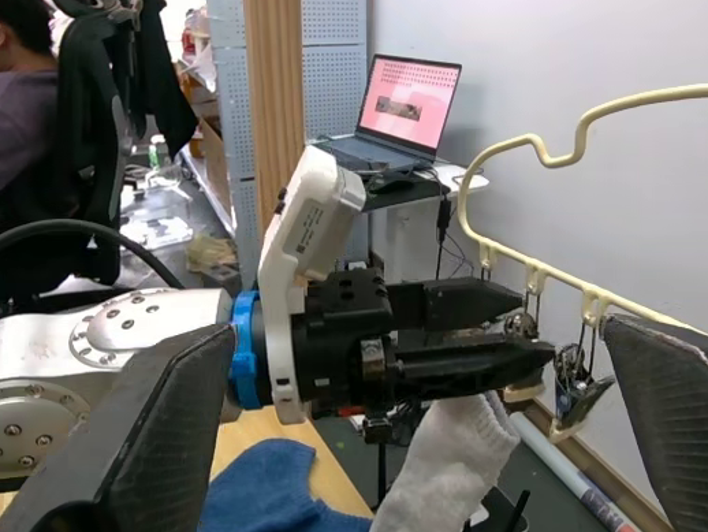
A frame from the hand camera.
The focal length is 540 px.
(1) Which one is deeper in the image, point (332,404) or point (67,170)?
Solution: Point (67,170)
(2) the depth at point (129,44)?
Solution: 112.6cm
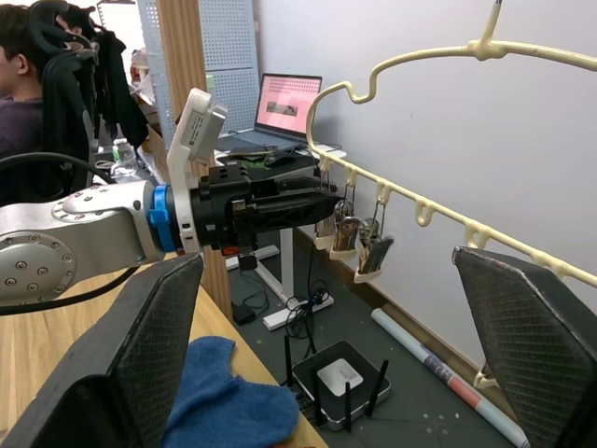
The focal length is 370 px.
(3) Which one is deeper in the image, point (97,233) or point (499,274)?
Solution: Point (97,233)
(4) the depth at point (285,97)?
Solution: 131.9cm
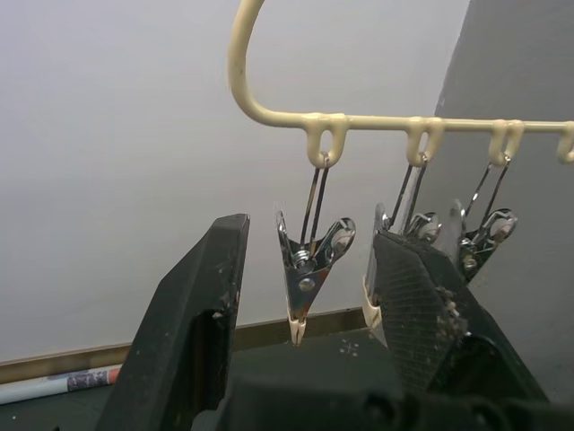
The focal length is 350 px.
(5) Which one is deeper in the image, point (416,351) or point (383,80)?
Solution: Point (383,80)
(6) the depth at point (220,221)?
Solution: 9.1cm
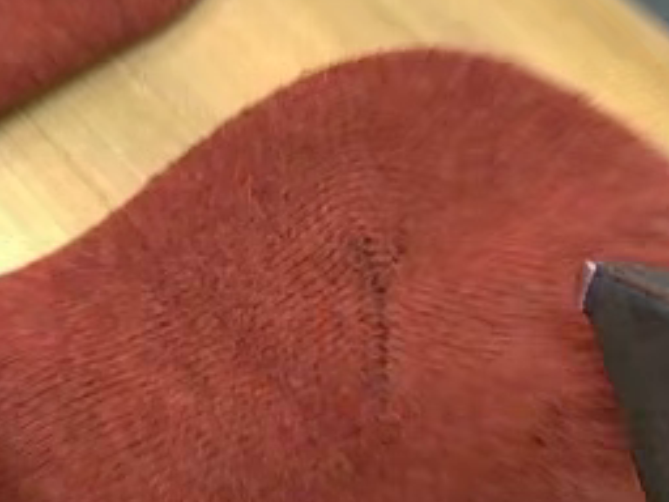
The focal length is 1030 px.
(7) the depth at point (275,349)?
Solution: 12.1cm
